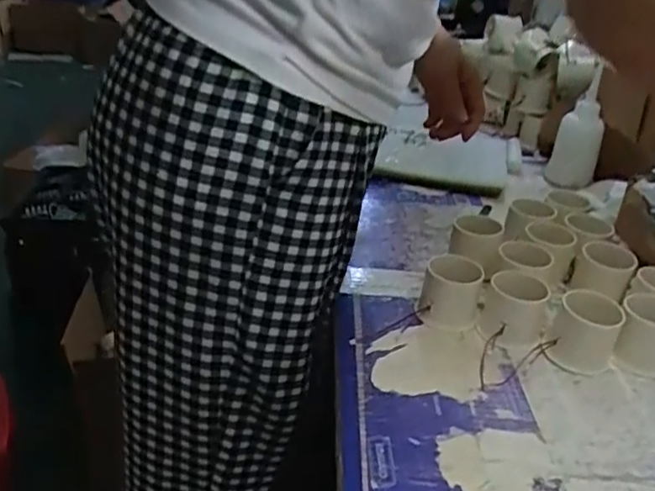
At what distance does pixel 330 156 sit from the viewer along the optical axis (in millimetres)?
538

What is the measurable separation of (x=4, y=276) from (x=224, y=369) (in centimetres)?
94.3

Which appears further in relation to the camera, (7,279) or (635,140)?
(7,279)

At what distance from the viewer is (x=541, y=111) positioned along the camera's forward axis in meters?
1.005

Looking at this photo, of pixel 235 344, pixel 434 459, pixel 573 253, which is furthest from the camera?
pixel 573 253

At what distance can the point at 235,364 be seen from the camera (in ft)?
1.918

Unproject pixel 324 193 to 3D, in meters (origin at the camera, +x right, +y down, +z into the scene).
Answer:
(-0.003, -0.043, 0.546)

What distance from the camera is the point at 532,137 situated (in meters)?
1.007

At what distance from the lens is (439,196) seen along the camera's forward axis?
835 millimetres

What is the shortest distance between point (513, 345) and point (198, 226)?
0.945ft

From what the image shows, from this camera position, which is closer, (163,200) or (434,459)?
(434,459)

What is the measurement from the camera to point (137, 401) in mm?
632

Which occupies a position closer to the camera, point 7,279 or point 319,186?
point 319,186

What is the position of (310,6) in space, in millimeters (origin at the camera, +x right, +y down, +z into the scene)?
(-12, -174, 475)

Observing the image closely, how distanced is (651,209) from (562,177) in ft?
0.743

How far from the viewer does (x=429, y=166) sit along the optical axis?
37.52 inches

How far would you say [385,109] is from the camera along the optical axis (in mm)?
563

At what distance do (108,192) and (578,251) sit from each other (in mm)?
445

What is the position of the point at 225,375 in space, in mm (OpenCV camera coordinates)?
(-92, 118, 592)

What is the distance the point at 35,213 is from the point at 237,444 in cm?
91.0

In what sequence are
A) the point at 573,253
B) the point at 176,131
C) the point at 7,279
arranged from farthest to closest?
1. the point at 7,279
2. the point at 573,253
3. the point at 176,131

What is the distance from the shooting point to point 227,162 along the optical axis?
0.516 meters

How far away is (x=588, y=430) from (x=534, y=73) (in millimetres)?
654
